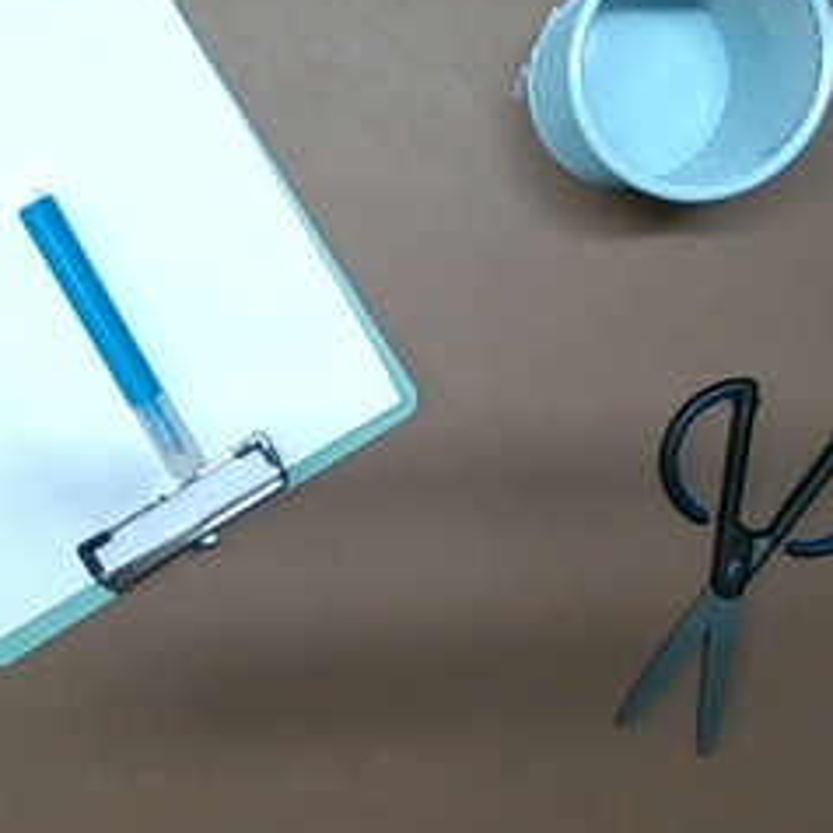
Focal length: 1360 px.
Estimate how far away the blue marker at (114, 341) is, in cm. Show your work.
Actual span ≈ 12.7 cm
Edge pixels: (35, 204), (191, 474)
Apparent span = √((191 − 35)² + (474 − 204)²) = 312 px
Distance = focal length × actual span ÷ apparent span = 1360 × 12.7 ÷ 312 = 55.4 cm
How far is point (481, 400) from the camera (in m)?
0.569
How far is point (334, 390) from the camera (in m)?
0.566
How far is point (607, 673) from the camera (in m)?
0.590
